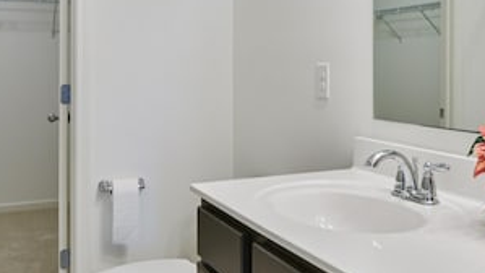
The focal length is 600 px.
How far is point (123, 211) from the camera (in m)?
2.559
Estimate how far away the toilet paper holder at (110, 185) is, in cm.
259.2
